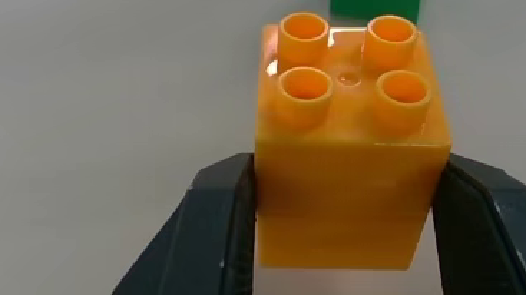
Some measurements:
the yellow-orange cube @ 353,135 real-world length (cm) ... 4.7
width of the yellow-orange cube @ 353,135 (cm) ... 3.2
